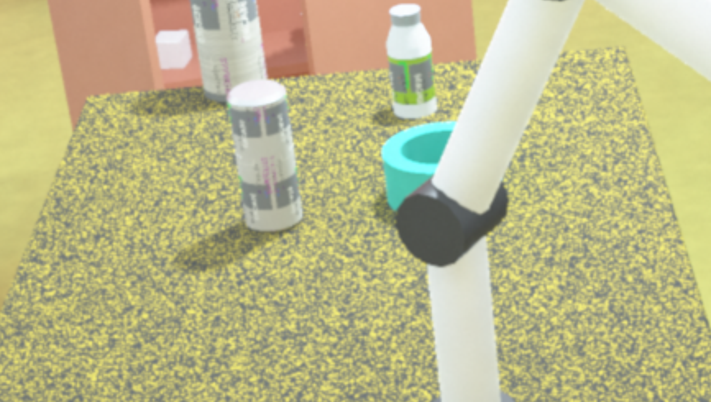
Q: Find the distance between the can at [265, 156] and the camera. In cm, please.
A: about 160 centimetres
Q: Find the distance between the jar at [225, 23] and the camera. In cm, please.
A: about 188 centimetres
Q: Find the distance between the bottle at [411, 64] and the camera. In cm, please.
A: about 181 centimetres
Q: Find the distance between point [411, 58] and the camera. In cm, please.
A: about 181 centimetres
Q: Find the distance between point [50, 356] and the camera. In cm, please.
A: about 148 centimetres
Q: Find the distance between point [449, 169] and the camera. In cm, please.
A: about 117 centimetres
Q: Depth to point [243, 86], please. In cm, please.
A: about 161 centimetres
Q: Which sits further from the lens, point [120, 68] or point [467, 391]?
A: point [120, 68]
